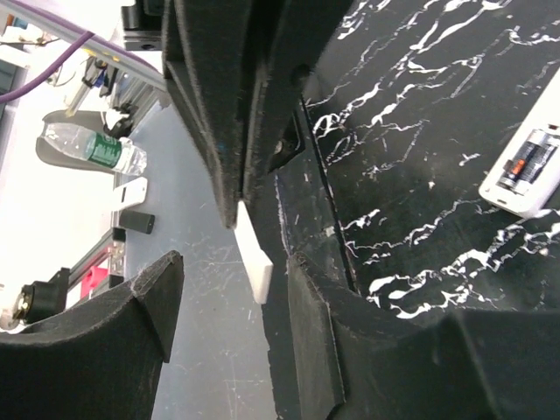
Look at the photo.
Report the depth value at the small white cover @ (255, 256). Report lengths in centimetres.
15.4 centimetres
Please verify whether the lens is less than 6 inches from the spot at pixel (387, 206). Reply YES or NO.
NO
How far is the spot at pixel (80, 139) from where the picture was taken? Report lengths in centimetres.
71.6 centimetres
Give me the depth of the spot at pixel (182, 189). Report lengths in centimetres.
65.6 centimetres
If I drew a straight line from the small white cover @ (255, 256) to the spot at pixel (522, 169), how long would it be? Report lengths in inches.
8.6 inches
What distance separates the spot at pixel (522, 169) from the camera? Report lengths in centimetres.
27.3 centimetres
